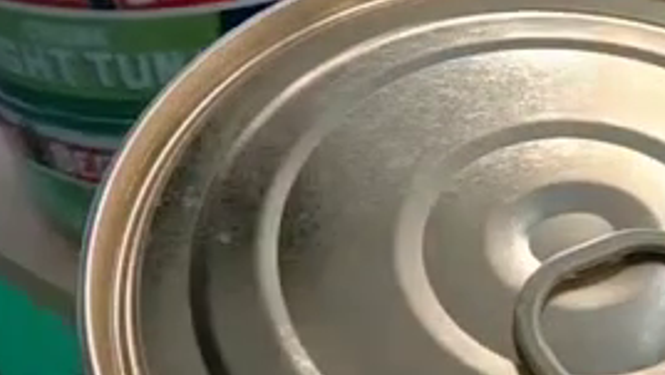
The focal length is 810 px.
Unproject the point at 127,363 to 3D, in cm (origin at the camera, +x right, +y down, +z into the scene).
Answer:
(-1.7, 1.5, 7.3)

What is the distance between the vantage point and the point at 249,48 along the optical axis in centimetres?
9.3

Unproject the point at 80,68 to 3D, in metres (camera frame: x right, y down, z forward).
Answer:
(-0.037, -0.018, 0.133)

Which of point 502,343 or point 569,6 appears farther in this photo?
point 569,6

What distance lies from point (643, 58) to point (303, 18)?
40mm

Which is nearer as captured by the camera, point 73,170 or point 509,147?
point 509,147

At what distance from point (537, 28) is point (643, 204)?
27 millimetres

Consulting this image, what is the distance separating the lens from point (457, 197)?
0.08 metres

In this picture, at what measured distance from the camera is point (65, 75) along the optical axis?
13.4 cm

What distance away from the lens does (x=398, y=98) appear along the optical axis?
0.09 meters

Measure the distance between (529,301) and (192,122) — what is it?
0.04m

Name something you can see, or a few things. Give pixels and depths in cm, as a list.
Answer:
- gold-topped can (581, 306): 7.2 cm

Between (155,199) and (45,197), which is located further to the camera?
(45,197)

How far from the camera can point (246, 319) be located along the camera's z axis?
7.5 cm

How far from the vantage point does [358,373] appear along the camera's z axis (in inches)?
2.79

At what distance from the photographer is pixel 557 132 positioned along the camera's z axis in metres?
0.08

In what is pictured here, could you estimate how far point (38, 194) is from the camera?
0.535 feet
